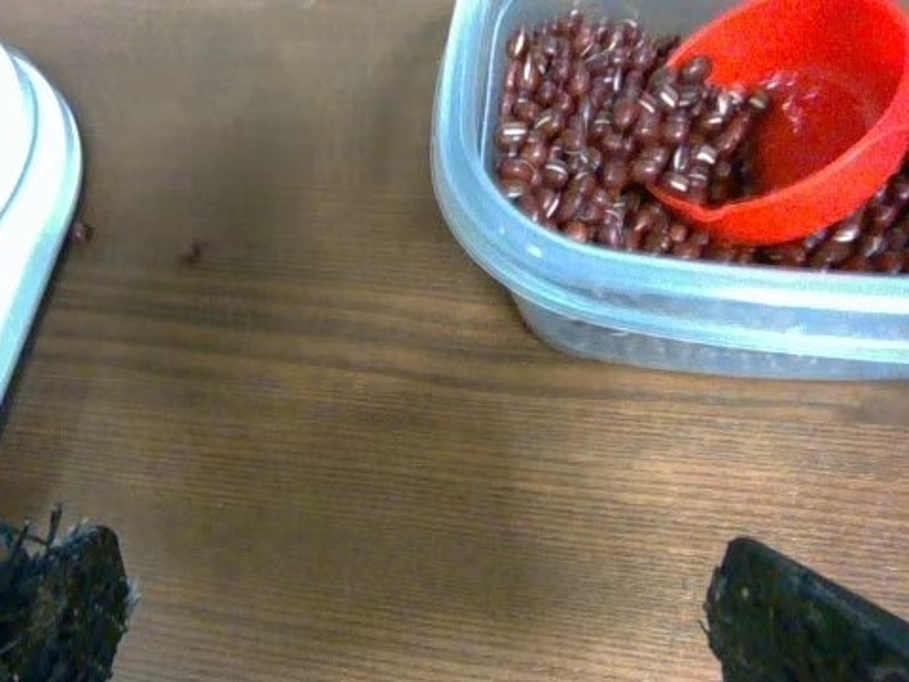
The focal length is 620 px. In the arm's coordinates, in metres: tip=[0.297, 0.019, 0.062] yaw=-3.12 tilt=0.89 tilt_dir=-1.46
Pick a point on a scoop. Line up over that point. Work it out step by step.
Scoop: at (875, 82)
Spot straight below the gripper: (459, 594)
Error right in the image ≈ 0.094 m
Error up in the image ≈ 0.094 m
Image right, in the arm's axes = (cos(yaw), sin(yaw)) = (cos(-3.12), sin(-3.12)) = (-1.000, -0.022)
Image up, in the arm's axes = (-sin(yaw), cos(yaw)) = (0.022, -1.000)
Move = error right * image right + error up * image up = 0.094 * (-1.000, -0.022) + 0.094 * (0.022, -1.000) = (-0.092, -0.096) m
New position = tip + move = (0.297, 0.019) + (-0.092, -0.096) = (0.205, -0.077) m
Distance to move = sqrt((-0.092)^2 + (-0.096)^2) = 0.133 m
Lined up already (within 0.02 m)? 0.133 >= 0.02, so no
